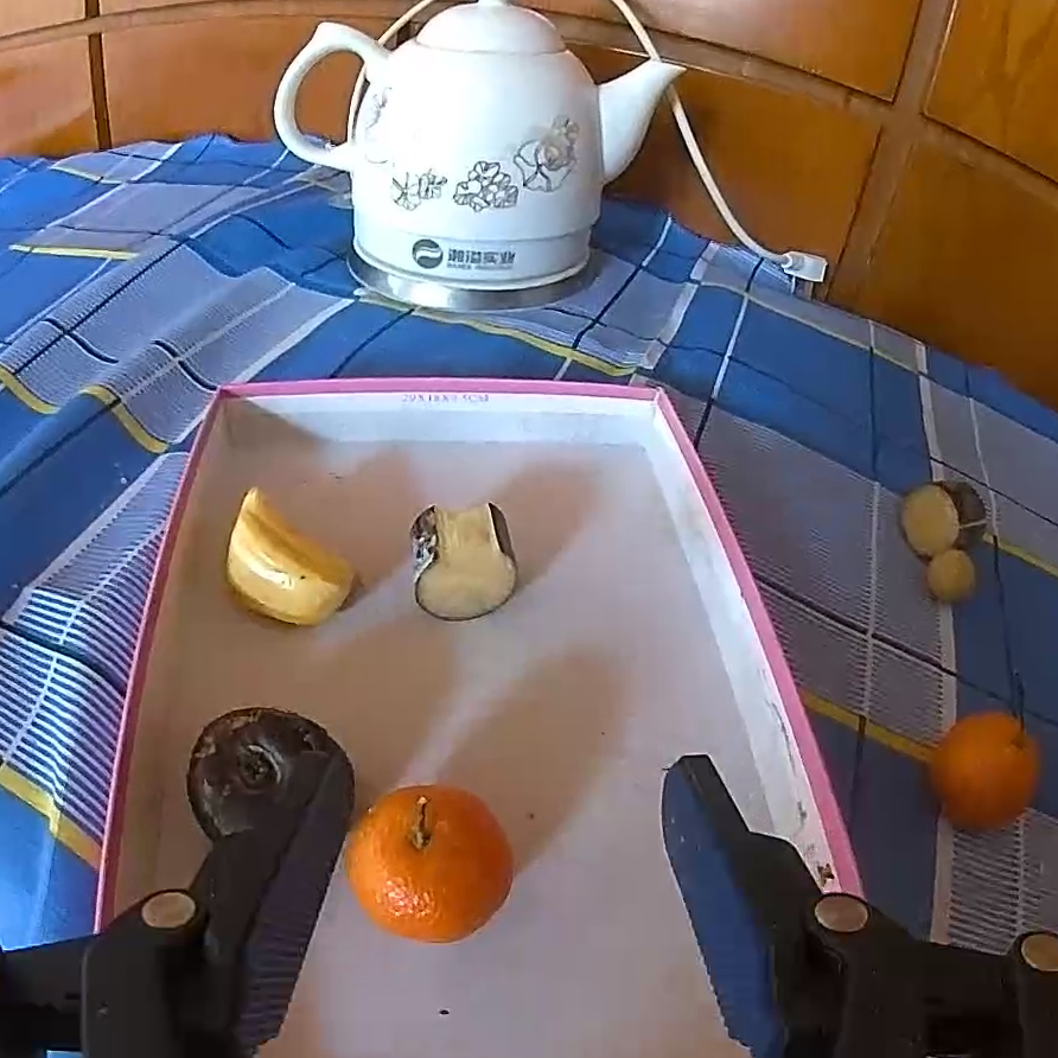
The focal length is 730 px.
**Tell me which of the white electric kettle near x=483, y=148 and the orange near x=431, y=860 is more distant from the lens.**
the white electric kettle

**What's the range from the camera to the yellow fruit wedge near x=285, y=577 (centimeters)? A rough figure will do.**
approximately 22 cm

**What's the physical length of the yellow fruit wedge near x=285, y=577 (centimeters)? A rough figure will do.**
approximately 4 cm

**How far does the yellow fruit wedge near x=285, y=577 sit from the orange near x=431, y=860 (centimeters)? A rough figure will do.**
approximately 11 cm

